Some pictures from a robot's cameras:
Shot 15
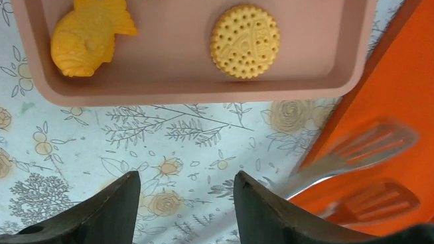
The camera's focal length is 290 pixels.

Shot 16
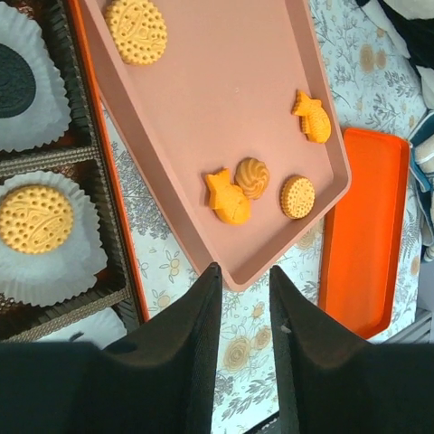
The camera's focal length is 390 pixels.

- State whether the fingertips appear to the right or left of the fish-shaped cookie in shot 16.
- Left
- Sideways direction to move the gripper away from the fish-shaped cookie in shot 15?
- Right
